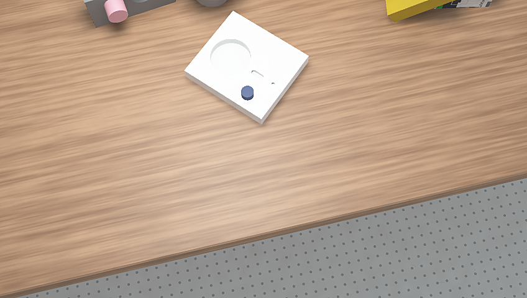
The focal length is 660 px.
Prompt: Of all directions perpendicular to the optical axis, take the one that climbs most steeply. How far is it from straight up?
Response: roughly 69°

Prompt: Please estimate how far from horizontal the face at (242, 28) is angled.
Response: roughly 0°

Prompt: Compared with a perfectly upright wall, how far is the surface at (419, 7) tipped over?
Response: roughly 0°

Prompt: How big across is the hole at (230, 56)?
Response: roughly 5.5 cm

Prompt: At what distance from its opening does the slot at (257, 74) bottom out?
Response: roughly 0.5 cm

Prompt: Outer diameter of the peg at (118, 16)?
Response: roughly 2.7 cm

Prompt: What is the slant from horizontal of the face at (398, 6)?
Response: roughly 35°

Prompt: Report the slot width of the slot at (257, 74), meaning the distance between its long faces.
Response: roughly 0.7 cm

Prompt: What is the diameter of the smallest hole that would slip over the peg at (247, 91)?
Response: roughly 1.7 cm

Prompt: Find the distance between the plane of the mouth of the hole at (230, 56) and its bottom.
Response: roughly 1.2 cm

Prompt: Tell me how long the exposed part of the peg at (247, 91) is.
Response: roughly 0.9 cm

